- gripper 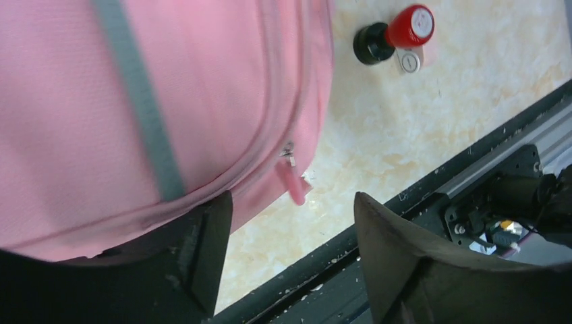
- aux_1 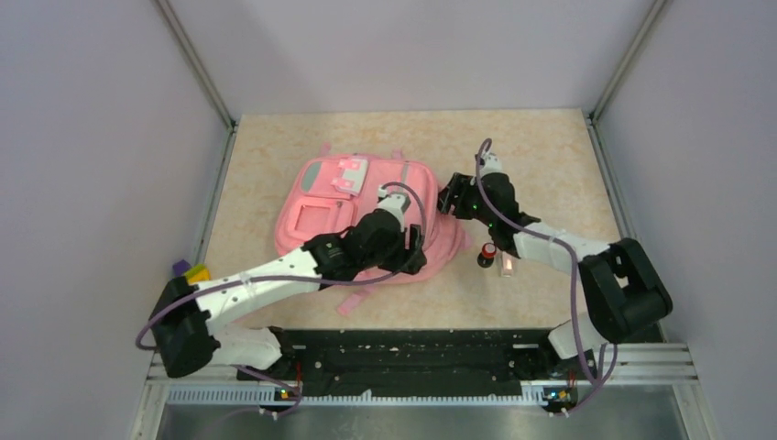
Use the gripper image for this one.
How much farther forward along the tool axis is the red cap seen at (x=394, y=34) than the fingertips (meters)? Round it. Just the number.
0.18
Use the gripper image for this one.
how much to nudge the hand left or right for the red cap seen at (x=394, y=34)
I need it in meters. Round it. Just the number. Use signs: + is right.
0.09
